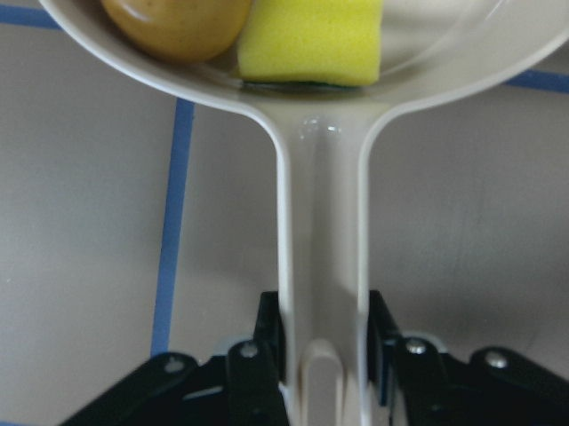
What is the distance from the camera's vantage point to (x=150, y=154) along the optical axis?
0.225m

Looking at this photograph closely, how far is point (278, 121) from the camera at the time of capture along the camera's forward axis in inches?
5.67

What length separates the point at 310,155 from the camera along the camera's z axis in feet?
0.485

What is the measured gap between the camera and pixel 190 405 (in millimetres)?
98

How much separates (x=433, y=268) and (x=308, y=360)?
0.110 m

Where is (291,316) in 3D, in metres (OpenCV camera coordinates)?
(0.000, 0.035, 0.138)

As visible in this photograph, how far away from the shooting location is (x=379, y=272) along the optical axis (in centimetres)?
22.8

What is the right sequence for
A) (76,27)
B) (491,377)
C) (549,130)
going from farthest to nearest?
1. (549,130)
2. (76,27)
3. (491,377)

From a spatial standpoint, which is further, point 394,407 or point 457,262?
point 457,262

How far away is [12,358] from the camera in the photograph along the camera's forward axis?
236mm

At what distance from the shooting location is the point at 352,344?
14.1 centimetres

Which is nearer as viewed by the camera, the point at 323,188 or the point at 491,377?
the point at 491,377

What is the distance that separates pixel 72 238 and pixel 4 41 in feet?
0.363

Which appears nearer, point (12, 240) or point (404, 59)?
point (404, 59)

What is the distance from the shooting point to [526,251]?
225 mm

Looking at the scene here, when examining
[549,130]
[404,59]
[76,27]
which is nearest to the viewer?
[76,27]

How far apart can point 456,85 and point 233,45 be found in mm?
88

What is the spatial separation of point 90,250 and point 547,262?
0.823 ft

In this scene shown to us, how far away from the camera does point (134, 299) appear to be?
0.762 feet

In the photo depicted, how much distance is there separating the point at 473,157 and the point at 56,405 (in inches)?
10.71

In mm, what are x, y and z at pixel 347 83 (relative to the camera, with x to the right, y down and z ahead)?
(22, -51, 166)

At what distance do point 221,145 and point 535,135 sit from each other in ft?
0.545

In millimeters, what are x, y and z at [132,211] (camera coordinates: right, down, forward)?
(-88, 0, 228)
